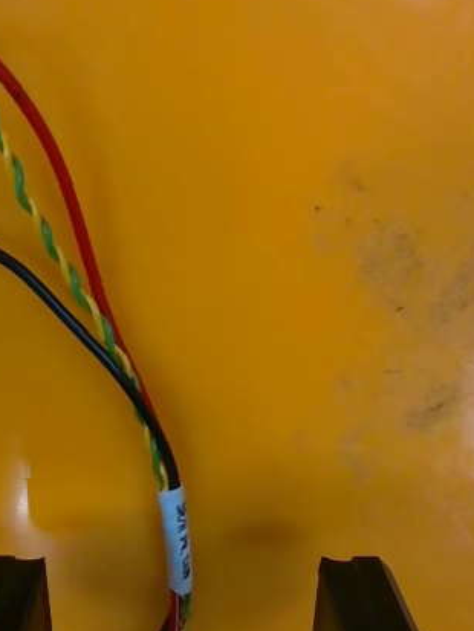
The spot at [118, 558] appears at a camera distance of 11.7 centimetres.
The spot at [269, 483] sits 11.3 centimetres from the camera.
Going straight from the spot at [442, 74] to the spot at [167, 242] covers 4.7 centimetres.
